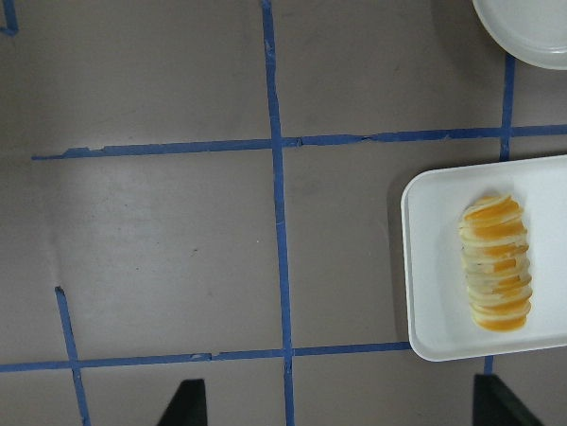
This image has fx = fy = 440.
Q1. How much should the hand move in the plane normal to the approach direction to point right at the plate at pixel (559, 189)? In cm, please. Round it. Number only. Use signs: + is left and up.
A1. (-26, 6)

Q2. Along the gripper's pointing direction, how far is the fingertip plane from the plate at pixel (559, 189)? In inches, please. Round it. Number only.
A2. 12

